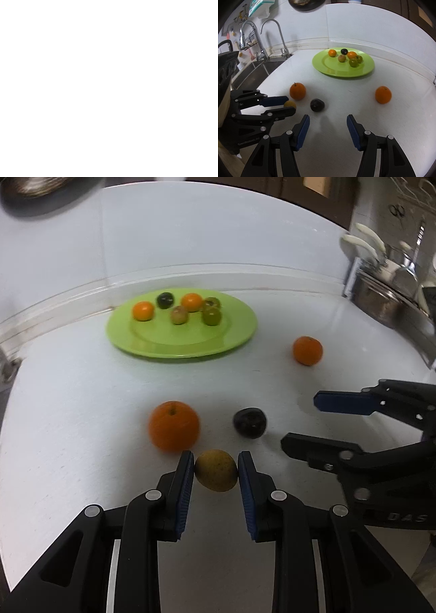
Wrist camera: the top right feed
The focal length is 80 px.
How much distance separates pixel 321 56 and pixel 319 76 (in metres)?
0.11

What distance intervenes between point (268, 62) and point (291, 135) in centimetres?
58.1

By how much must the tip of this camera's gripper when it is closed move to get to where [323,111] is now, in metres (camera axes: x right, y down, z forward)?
(-0.011, -0.001, 0.039)

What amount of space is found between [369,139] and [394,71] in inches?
12.27

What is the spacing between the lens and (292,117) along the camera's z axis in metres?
0.16

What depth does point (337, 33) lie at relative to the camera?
315 mm

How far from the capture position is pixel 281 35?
0.30 meters

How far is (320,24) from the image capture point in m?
0.30

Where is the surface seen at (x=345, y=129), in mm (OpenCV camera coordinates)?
(31, 64, 140)

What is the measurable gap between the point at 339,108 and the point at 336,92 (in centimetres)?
4.4

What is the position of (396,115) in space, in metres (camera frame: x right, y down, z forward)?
(0.156, 0.050, 0.140)

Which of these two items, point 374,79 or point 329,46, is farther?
point 329,46

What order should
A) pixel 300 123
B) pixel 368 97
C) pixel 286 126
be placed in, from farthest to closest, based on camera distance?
pixel 368 97 > pixel 286 126 > pixel 300 123

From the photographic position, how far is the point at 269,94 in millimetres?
214

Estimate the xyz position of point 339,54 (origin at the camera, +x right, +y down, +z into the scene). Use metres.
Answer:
(0.045, -0.160, 0.318)

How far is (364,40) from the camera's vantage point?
0.30m

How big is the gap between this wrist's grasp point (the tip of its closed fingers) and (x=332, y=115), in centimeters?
3.2

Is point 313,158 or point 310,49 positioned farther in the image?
point 310,49

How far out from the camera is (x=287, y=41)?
42.2 cm

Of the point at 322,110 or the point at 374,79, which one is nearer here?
the point at 322,110

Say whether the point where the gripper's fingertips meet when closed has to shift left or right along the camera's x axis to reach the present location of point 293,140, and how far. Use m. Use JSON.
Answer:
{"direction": "left", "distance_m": 0.035}

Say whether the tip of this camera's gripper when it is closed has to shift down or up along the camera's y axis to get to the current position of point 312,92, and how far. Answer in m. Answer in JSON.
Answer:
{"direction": "up", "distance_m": 0.040}

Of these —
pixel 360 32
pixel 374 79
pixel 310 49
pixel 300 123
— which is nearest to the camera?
pixel 300 123

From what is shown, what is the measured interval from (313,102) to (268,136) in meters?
0.10

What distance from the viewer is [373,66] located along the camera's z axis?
0.748 ft

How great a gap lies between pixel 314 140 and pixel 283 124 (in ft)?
0.24

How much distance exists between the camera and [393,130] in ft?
0.40
